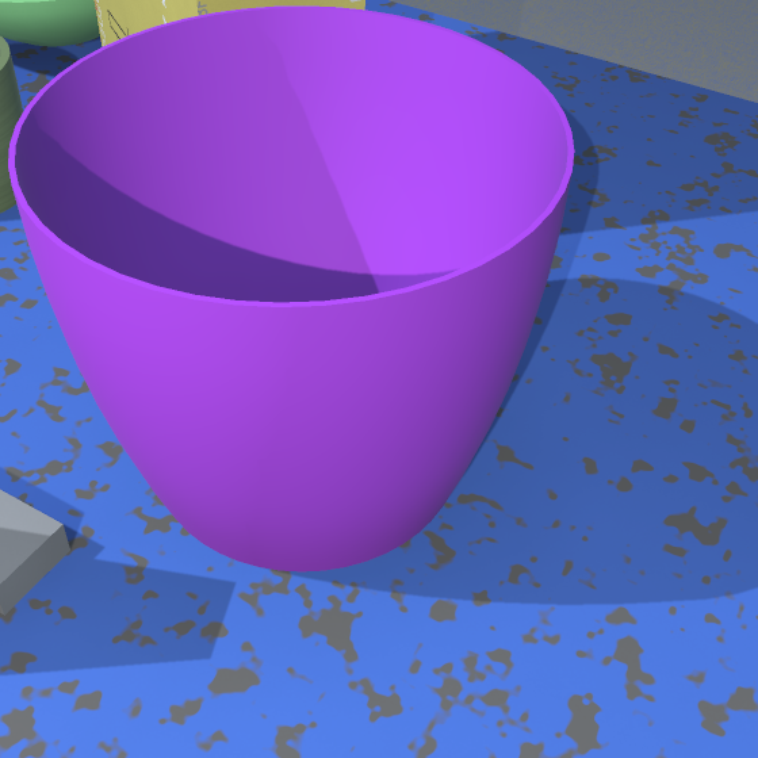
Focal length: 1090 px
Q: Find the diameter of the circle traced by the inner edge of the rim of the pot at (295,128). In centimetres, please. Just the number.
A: 12.3
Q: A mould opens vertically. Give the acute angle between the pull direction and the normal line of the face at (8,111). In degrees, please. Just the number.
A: 89
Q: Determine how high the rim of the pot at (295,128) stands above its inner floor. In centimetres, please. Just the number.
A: 9.9
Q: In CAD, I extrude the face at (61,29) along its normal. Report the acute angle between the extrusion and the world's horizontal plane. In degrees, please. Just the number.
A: 46
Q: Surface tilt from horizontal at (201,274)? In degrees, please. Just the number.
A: 76
